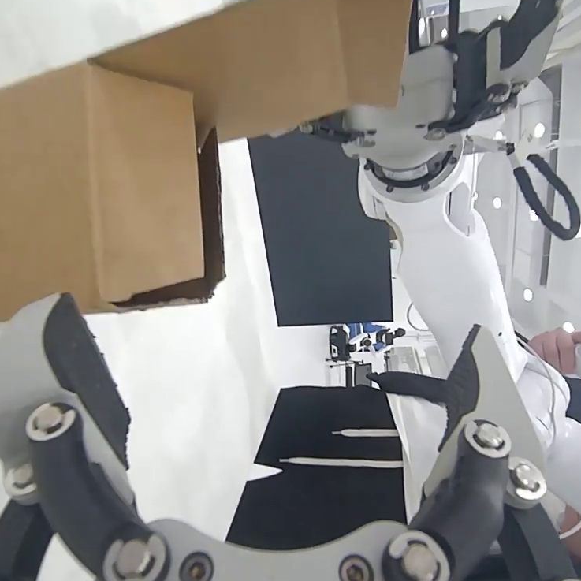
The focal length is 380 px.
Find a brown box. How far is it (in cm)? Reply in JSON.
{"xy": [80, 178], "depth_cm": 11.9}
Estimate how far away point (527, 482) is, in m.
0.075
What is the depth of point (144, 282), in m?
0.138
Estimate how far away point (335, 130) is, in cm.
20.3
